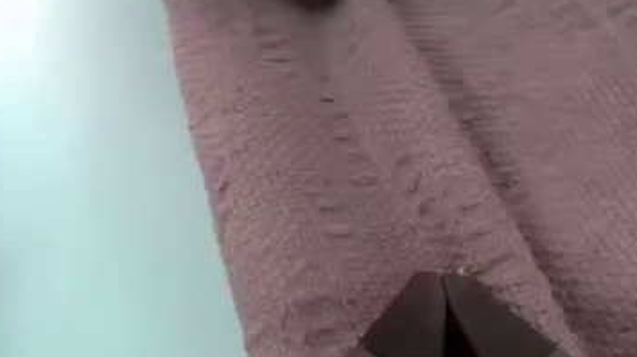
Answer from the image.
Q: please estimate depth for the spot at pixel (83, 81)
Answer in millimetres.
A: 211
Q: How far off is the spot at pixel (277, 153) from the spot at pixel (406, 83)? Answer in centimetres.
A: 3.6
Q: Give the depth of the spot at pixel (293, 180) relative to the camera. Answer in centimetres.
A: 13.8
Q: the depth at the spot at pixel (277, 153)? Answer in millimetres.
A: 142
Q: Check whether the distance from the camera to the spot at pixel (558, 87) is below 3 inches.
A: no
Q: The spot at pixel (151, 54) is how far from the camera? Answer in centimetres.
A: 20.1
